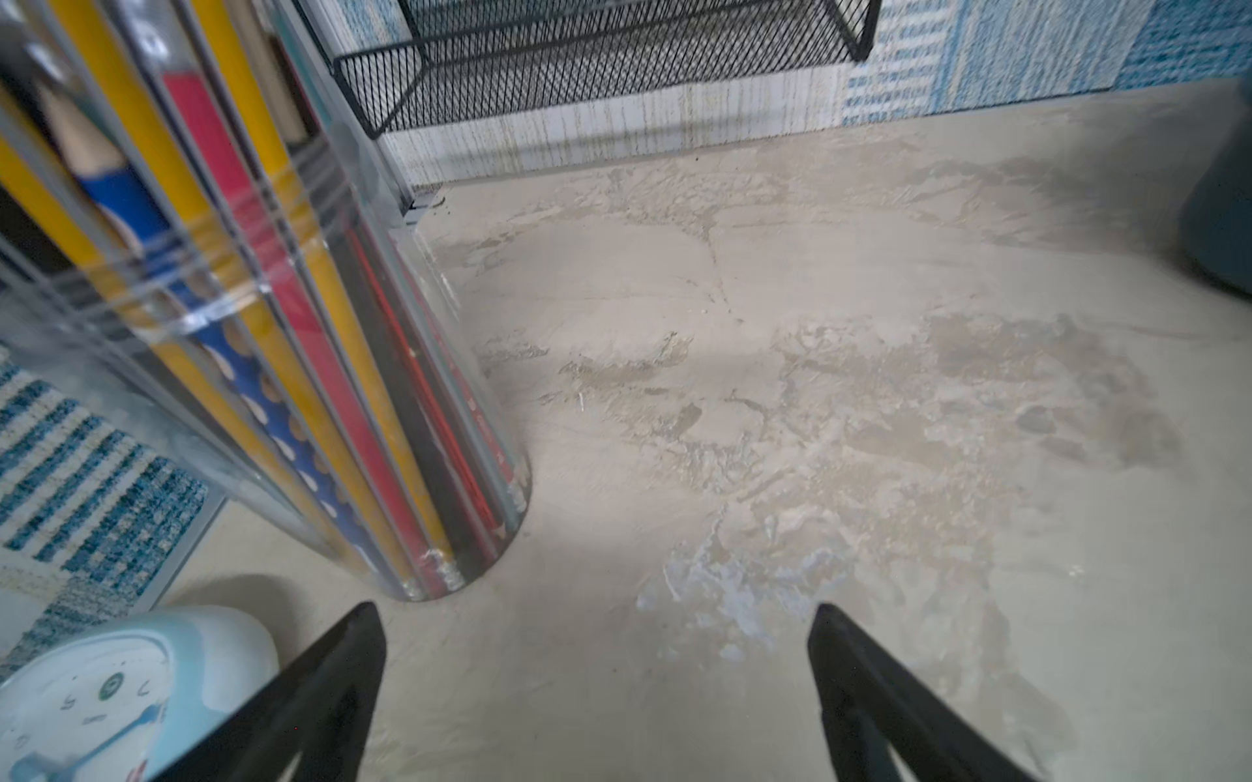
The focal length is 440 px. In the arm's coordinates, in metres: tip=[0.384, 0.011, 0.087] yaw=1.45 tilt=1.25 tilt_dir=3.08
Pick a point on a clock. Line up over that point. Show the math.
Clock: pixel (115, 702)
Where the gripper would land: (640, 694)
Gap right in the picture ~ -0.155 m
Gap up in the picture ~ -0.005 m
Picture right, in the arm's axes = (cos(yaw), sin(yaw)) = (cos(1.45), sin(1.45)) = (0.121, 0.993)
Picture up, in the arm's axes = (-sin(yaw), cos(yaw)) = (-0.993, 0.121)
Move = gap right * picture right + gap up * picture up = -0.155 * (0.121, 0.993) + (-0.005) * (-0.993, 0.121) = (-0.014, -0.155) m
Target = tip + move = (0.384, 0.011) + (-0.014, -0.155) = (0.370, -0.144) m
Distance to move = sqrt((-0.014)**2 + (-0.155)**2) = 0.156 m
Already lined up (within 0.02 m)? 0.156 >= 0.02, so no
